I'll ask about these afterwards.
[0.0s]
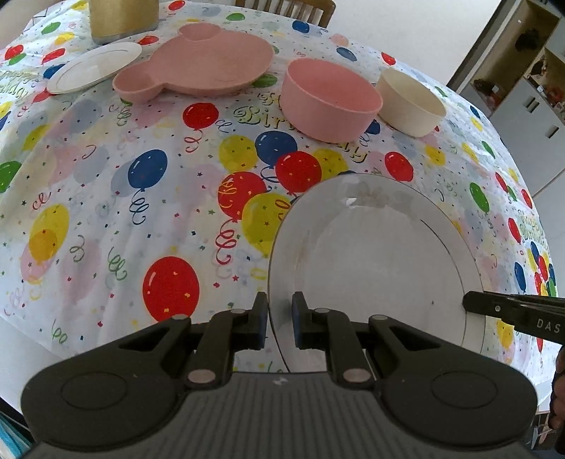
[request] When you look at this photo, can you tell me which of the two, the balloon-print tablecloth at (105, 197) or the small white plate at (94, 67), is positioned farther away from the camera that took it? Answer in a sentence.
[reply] Given the balloon-print tablecloth at (105, 197) and the small white plate at (94, 67), the farther one from the lens is the small white plate.
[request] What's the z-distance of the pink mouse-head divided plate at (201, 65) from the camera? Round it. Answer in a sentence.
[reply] The pink mouse-head divided plate at (201, 65) is at a depth of 12 inches.
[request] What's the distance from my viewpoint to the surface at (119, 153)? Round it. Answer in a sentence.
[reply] The distance between the camera and the surface at (119, 153) comes out to 8 inches.
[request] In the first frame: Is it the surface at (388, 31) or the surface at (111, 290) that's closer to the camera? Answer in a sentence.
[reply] Depth-wise, of the surface at (388, 31) and the surface at (111, 290), the nearer is the surface at (111, 290).
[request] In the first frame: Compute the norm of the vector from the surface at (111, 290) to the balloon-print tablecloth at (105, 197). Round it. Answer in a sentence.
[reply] The distance of the surface at (111, 290) from the balloon-print tablecloth at (105, 197) is about 3 inches.
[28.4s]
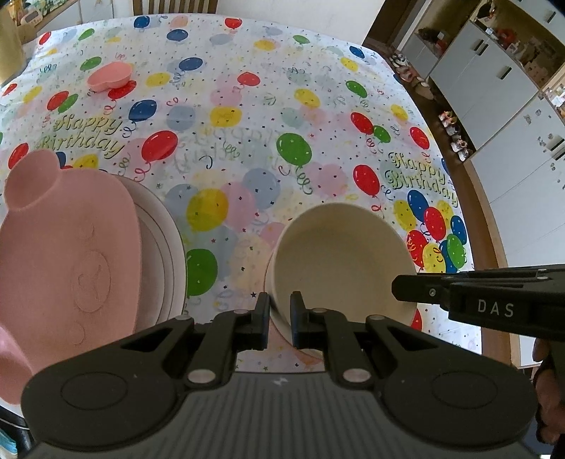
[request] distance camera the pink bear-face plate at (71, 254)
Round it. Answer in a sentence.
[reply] The photo places the pink bear-face plate at (71, 254) at a depth of 7 inches.
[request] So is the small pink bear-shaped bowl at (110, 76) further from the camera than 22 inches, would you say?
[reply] No
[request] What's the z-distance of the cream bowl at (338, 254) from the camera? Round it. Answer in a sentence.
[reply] The camera is separated from the cream bowl at (338, 254) by 8 inches.
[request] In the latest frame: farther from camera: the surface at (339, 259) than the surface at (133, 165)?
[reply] No
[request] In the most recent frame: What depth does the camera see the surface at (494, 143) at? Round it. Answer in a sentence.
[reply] From where the picture was taken, the surface at (494, 143) is about 55 inches away.
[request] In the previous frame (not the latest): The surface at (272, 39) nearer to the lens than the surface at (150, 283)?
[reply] No
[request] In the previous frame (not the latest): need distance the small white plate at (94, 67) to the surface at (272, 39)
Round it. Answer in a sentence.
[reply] Taking depth into account, the small white plate at (94, 67) and the surface at (272, 39) are 12 inches apart.
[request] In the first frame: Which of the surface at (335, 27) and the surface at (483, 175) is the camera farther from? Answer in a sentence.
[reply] For the surface at (335, 27) versus the surface at (483, 175), the deeper object is the surface at (335, 27).
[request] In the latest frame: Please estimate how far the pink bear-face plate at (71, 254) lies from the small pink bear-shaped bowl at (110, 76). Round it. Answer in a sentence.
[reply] The distance from the pink bear-face plate at (71, 254) to the small pink bear-shaped bowl at (110, 76) is 12 inches.
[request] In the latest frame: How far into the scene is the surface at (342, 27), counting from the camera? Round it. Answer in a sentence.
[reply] The distance between the lens and the surface at (342, 27) is 39 inches.
